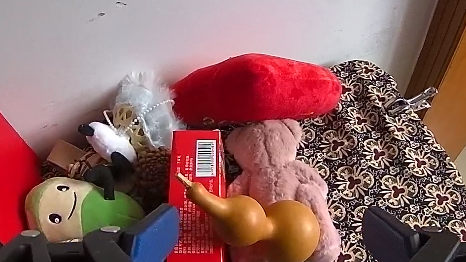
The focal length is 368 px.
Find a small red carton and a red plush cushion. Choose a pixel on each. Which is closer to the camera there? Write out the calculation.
Small red carton: pixel (197, 240), depth ≈ 28.2 cm
Red plush cushion: pixel (260, 91), depth ≈ 34.6 cm
Depths: 28.2 < 34.6
Answer: small red carton
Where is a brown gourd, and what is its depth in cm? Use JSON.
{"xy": [264, 219], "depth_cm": 28.0}
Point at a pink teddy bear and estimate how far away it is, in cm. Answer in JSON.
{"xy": [280, 174], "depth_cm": 36.1}
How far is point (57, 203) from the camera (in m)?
0.307
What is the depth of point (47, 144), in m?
0.405
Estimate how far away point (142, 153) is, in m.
0.362
